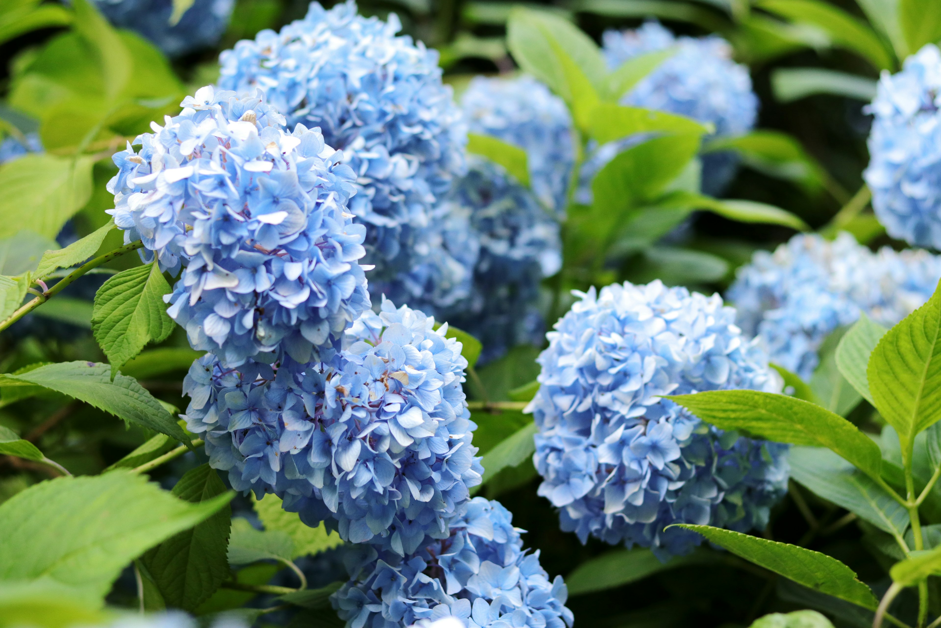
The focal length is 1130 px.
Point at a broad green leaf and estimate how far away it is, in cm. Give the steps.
Position in the image: (785, 423)
Opposite edges: (666, 396), (881, 453)
Size in pixels = √((881 − 666)² + (453 − 396)²) = 222 px
Physical size ≈ 12.5 cm
Depth = focal length × physical size / size in pixels = 1130 × 12.5 / 222 = 63.6 cm
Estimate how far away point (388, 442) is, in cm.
57.2
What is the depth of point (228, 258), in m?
0.544
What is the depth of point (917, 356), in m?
0.627
